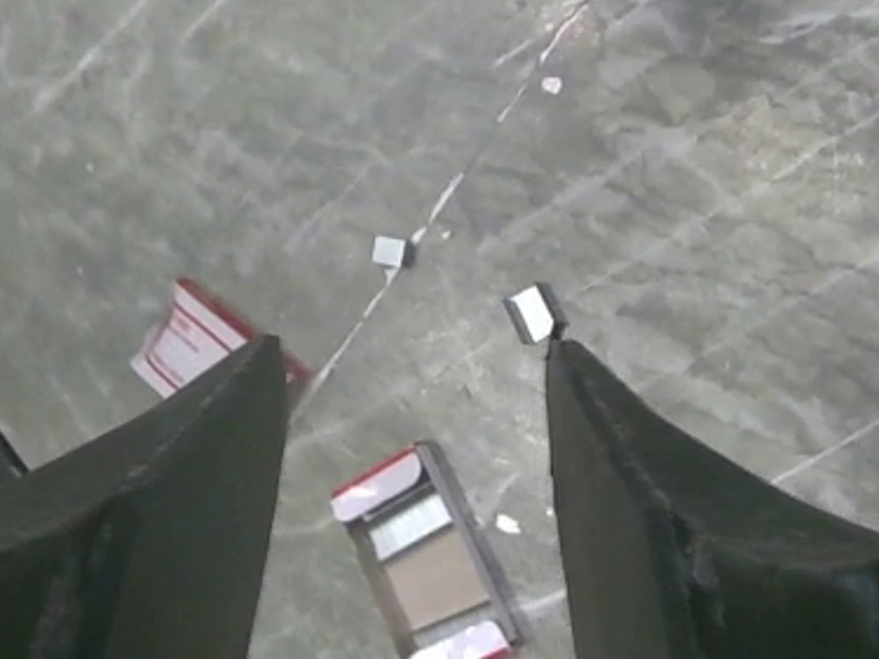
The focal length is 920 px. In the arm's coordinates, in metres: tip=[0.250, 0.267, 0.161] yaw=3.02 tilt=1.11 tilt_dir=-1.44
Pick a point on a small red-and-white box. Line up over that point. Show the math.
Small red-and-white box: at (181, 336)
Spot straight below the gripper: (657, 381)
Error right in the picture ≈ -0.175 m
Error up in the picture ≈ 0.018 m
Picture right, in the arm's axes = (cos(yaw), sin(yaw)) = (cos(3.02), sin(3.02)) = (-0.993, 0.121)
Picture up, in the arm's axes = (-sin(yaw), cos(yaw)) = (-0.121, -0.993)
Move = error right * picture right + error up * picture up = -0.175 * (-0.993, 0.121) + 0.018 * (-0.121, -0.993) = (0.172, -0.039) m
New position = tip + move = (0.250, 0.267) + (0.172, -0.039) = (0.422, 0.228) m
Length of the move = sqrt(0.172^2 + (-0.039)^2) = 0.176 m
Already lined up (within 0.02 m)? 0.176 >= 0.02, so no
